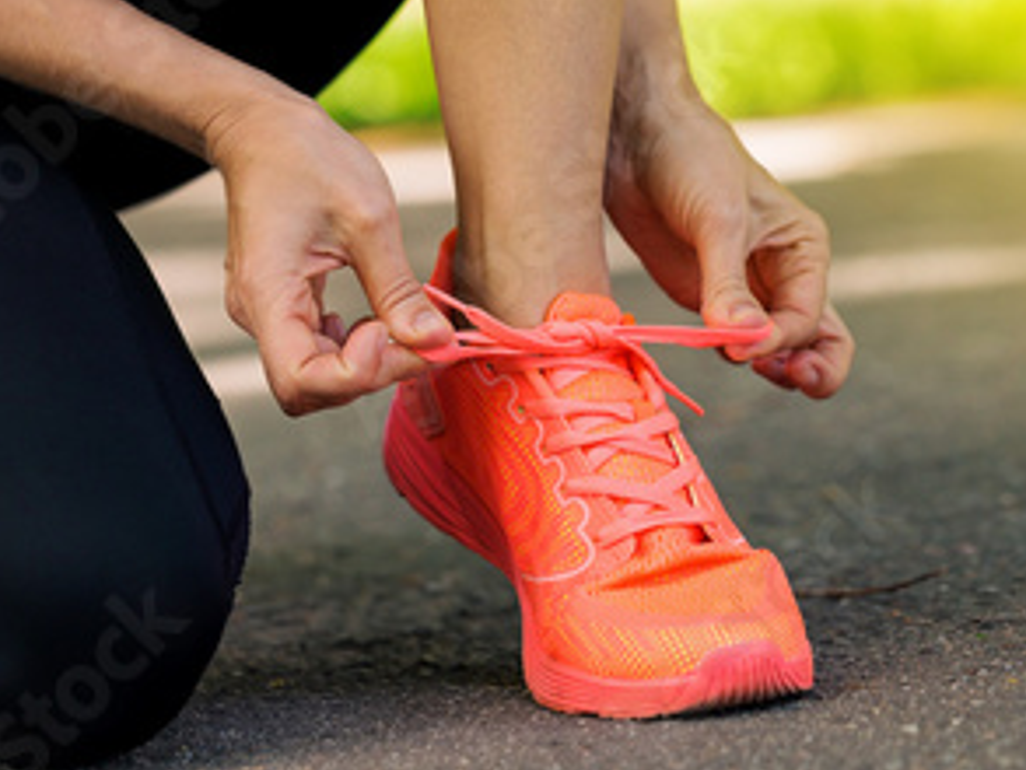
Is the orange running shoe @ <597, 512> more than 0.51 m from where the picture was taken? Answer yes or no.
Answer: yes
